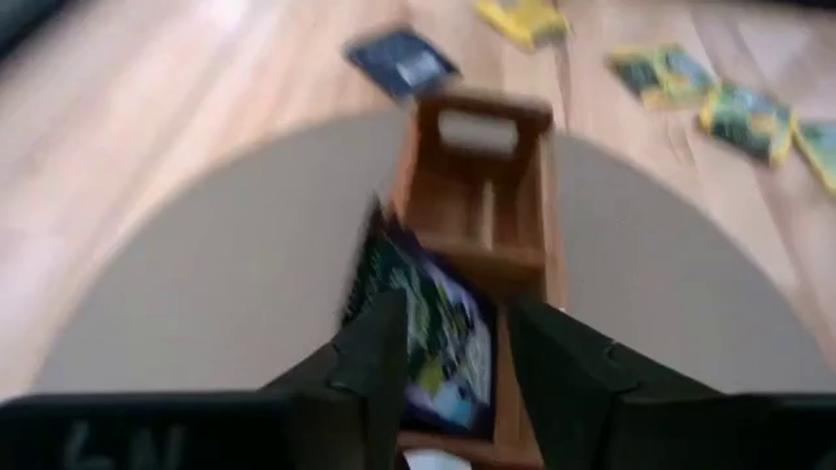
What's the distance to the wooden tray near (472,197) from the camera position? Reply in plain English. It's 24.8cm away.
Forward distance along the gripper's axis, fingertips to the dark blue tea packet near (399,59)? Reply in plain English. About 25.8cm.
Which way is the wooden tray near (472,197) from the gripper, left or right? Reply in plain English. The wooden tray near (472,197)? right.
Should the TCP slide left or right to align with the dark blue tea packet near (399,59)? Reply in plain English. Left, I think.
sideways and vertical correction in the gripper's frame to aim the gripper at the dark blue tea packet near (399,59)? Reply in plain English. The gripper should go 2.8cm left and 7.5cm up.
